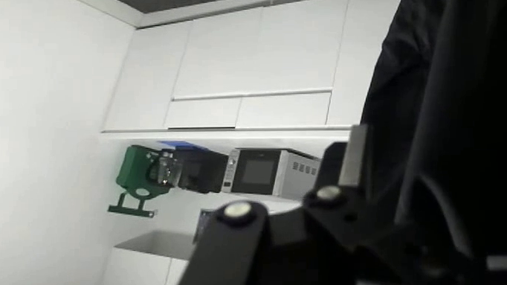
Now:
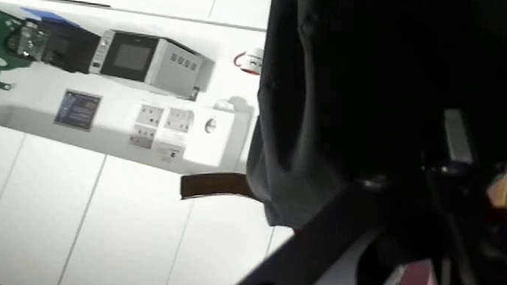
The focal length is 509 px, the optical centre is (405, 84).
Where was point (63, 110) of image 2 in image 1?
[200, 229]
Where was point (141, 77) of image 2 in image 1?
[269, 191]
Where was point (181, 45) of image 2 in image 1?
[301, 153]
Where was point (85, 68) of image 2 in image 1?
[217, 188]
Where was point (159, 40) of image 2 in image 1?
[280, 152]
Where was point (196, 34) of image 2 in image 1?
[314, 141]
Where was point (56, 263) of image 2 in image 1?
out of view
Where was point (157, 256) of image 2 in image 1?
out of view
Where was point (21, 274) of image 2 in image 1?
out of view
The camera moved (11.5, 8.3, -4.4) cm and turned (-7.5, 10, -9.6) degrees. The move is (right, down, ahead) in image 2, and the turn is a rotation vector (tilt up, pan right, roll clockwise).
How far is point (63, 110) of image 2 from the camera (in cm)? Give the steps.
Same point in image 1: (200, 229)
Lens distortion: small
Corrected for the turn = (200, 229) rotated by (7.5, -10, 9.6) degrees = (77, 124)
Shift in x = 77 - 63 = 14 px
Pixels from centre = 77 - 405 = -328 px
Depth = (focal length * move right - pixels from centre * move ahead) / shift = (509 * 11.5 - (-328) * (-4.4)) / 14 = (5853.5 - 1443.2) / 14 = 4410.3 / 14 = 315.0 cm
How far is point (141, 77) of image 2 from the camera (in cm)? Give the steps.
Same point in image 1: (269, 191)
Lens distortion: small
Corrected for the turn = (269, 191) rotated by (7.5, -10, 9.6) degrees = (160, 95)
Shift in x = 160 - 141 = 19 px
Pixels from centre = 160 - 405 = -245 px
Depth = (focal length * move right - pixels from centre * move ahead) / shift = (509 * 11.5 - (-245) * (-4.4)) / 19 = (5853.5 - 1078) / 19 = 4775.5 / 19 = 251.3 cm
